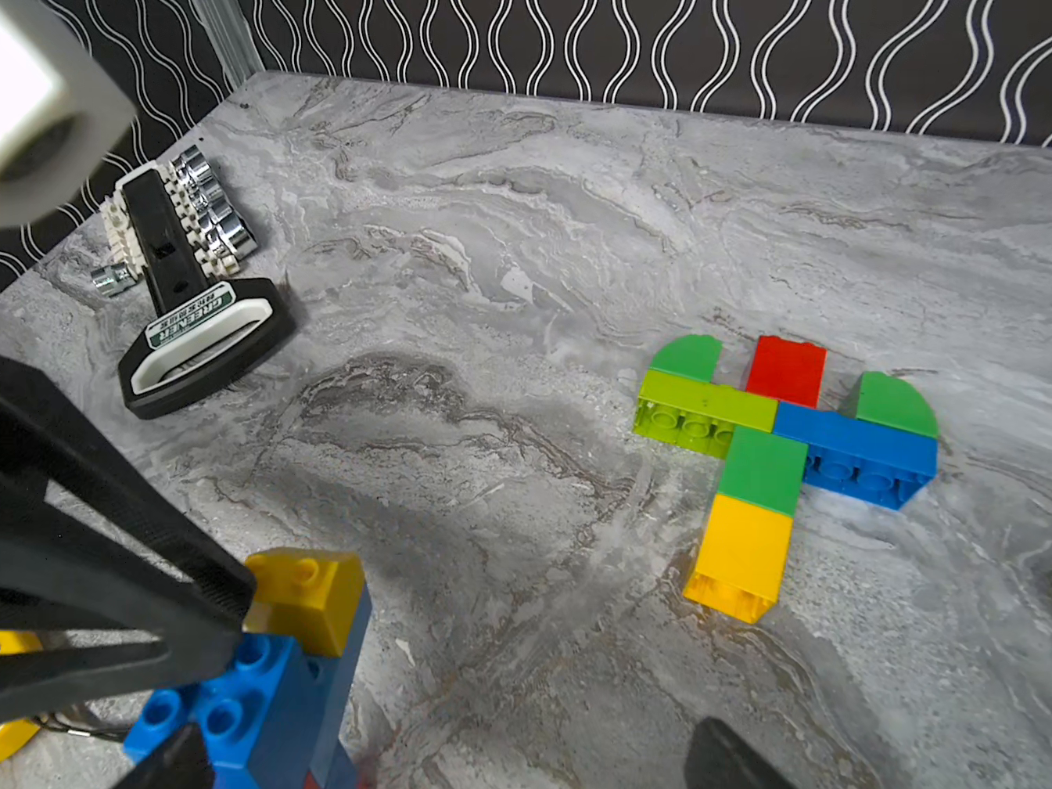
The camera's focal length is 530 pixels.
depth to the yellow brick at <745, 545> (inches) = 9.0
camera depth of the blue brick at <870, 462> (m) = 0.244
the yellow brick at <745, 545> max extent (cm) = 4.8
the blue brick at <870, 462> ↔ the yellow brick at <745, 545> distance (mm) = 77
